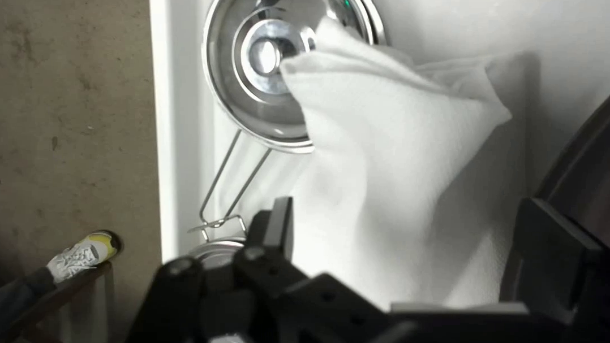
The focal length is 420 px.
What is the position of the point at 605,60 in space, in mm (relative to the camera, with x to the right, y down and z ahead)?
(136, -51, 182)

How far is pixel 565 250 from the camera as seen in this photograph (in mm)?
126

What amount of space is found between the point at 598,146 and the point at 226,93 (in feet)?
0.58

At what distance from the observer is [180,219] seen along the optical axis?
0.28 m

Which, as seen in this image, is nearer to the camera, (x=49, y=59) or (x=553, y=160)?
(x=553, y=160)

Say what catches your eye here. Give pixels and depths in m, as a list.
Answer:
- round steel lid (228, 46): 0.217 m
- towel (381, 125): 0.167 m

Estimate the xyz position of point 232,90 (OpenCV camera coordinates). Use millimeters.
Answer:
(-38, -44, 224)

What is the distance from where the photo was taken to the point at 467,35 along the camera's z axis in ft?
0.66

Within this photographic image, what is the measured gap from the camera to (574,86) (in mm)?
190

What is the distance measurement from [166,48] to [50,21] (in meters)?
1.43

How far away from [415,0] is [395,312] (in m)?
0.17

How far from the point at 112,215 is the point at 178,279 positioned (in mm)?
1525

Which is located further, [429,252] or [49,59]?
[49,59]

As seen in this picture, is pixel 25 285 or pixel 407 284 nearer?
pixel 407 284

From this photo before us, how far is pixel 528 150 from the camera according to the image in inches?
8.06

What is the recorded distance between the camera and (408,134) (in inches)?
6.41

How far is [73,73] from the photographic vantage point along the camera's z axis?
4.593ft

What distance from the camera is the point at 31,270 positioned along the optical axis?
1.76 meters
